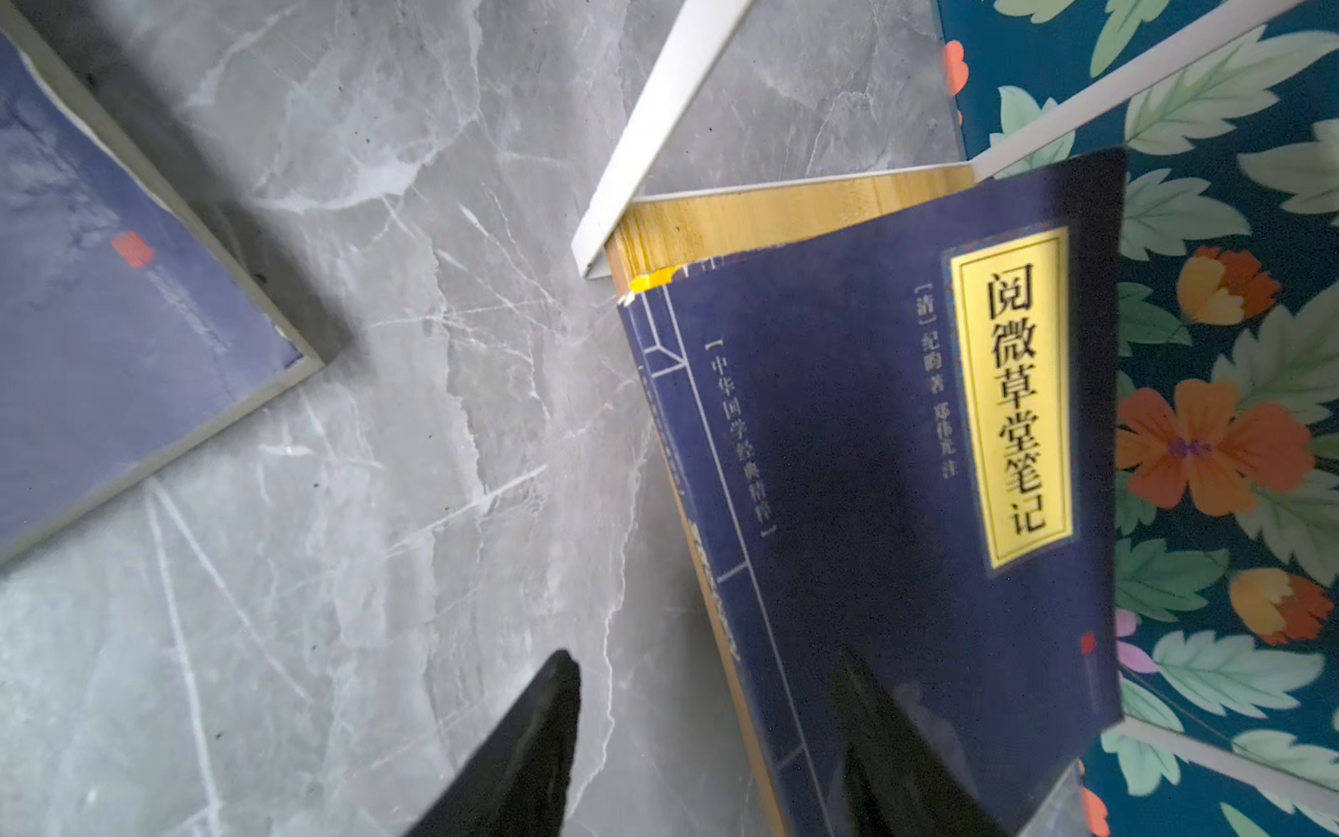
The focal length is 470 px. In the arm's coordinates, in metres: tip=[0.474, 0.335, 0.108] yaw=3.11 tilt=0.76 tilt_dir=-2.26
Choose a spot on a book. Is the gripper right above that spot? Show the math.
Book: at (876, 370)
Going straight down, the gripper lands at: (572, 579)
Offset right in the image ≈ 0.054 m
Offset up in the image ≈ 0.061 m
Image right, in the arm's axes = (cos(yaw), sin(yaw)) = (cos(3.11), sin(3.11)) = (-1.000, 0.032)
Image up, in the arm's axes = (-sin(yaw), cos(yaw)) = (-0.032, -1.000)
Move = offset right × image right + offset up × image up = 0.054 × (-1.000, 0.032) + 0.061 × (-0.032, -1.000) = (-0.056, -0.059) m
Target = tip + move = (0.474, 0.335) + (-0.056, -0.059) = (0.418, 0.276) m
Distance to move = √((-0.056)² + (-0.059)²) = 0.081 m
Lined up (within 0.02 m)? 0.081 ≥ 0.02, so no
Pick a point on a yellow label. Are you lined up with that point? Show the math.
Yellow label: at (1011, 280)
Going straight down, the gripper lands at: (572, 579)
Offset right in the image ≈ 0.089 m
Offset up in the image ≈ 0.085 m
Image right, in the arm's axes = (cos(yaw), sin(yaw)) = (cos(3.11), sin(3.11)) = (-1.000, 0.032)
Image up, in the arm's axes = (-sin(yaw), cos(yaw)) = (-0.032, -1.000)
Move = offset right × image right + offset up × image up = 0.089 × (-1.000, 0.032) + 0.085 × (-0.032, -1.000) = (-0.092, -0.082) m
Target = tip + move = (0.474, 0.335) + (-0.092, -0.082) = (0.382, 0.253) m
Distance to move = √((-0.092)² + (-0.082)²) = 0.123 m
Lined up (within 0.02 m)? 0.123 ≥ 0.02, so no
